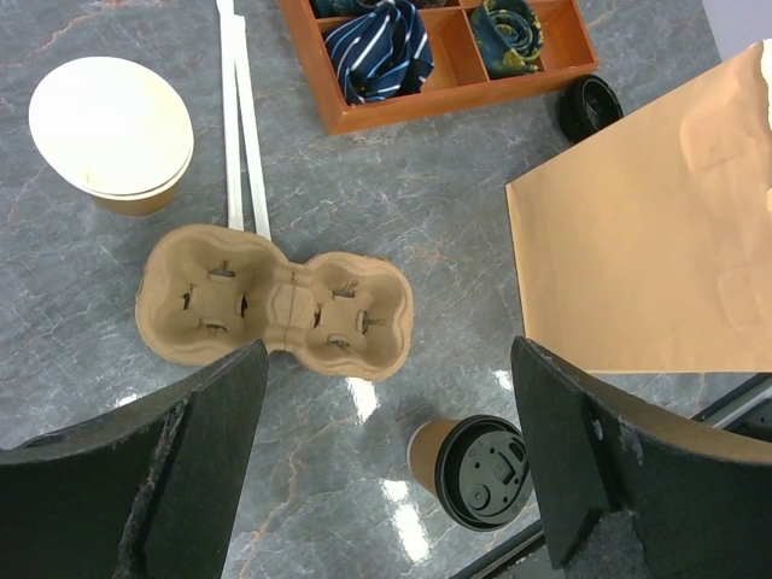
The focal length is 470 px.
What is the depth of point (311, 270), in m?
0.387
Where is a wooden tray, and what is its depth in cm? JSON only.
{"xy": [460, 95], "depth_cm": 48.2}
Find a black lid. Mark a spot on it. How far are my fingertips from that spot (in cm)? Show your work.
Where the fingertips would meet: at (387, 350), depth: about 14.9 cm
Black lid: at (480, 473), depth: about 36.2 cm
Ahead = object depth - fingertip depth = 36.2 - 14.9 = 21.3 cm
Right of the fingertips: about 6.9 cm
Down from the fingertips: about 12.1 cm
Straight-line distance = sqrt(ahead^2 + right^2 + down^2) = sqrt(21.3^2 + 6.9^2 + 12.1^2) = 25.5 cm
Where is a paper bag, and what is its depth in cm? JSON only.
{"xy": [642, 229], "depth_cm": 37.9}
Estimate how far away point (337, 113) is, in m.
0.428
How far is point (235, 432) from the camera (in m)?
0.118
